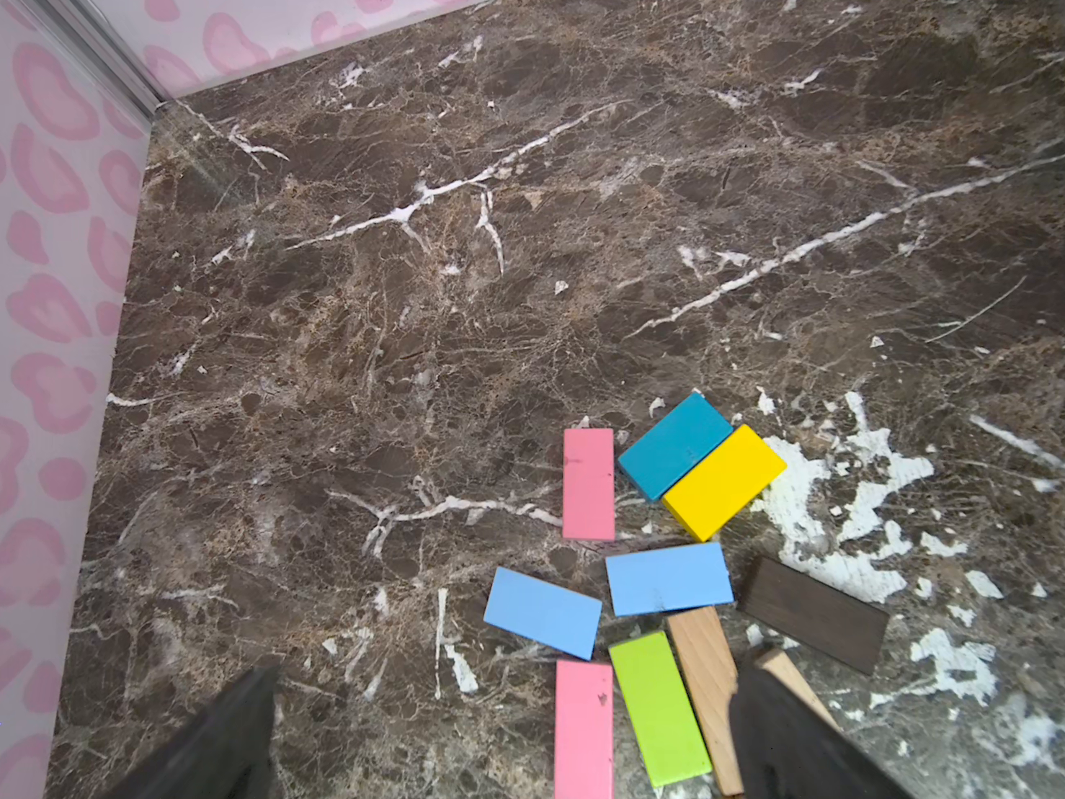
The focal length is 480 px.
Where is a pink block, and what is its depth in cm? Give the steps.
Pixel: (582, 678)
Edge pixels: (555, 735), (612, 735)
Size in pixels = 612 - 555 = 57 px
Physical size ~ 2.8 cm
Depth = focal length * physical size / size in pixels = 480 * 2.8 / 57 = 23.6 cm
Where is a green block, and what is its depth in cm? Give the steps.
Pixel: (644, 666)
Edge pixels: (630, 718), (688, 699)
Size in pixels = sqrt((688 - 630)**2 + (718 - 699)**2) = 61 px
Physical size ~ 2.9 cm
Depth = focal length * physical size / size in pixels = 480 * 2.9 / 61 = 22.8 cm
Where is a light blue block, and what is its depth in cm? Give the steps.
Pixel: (673, 578)
Edge pixels: (610, 587), (727, 571)
Size in pixels = sqrt((727 - 610)**2 + (587 - 571)**2) = 118 px
Physical size ~ 6.0 cm
Depth = focal length * physical size / size in pixels = 480 * 6.0 / 118 = 24.4 cm
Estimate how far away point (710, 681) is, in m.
0.237
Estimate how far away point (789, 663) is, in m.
0.232
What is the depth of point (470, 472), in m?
0.309
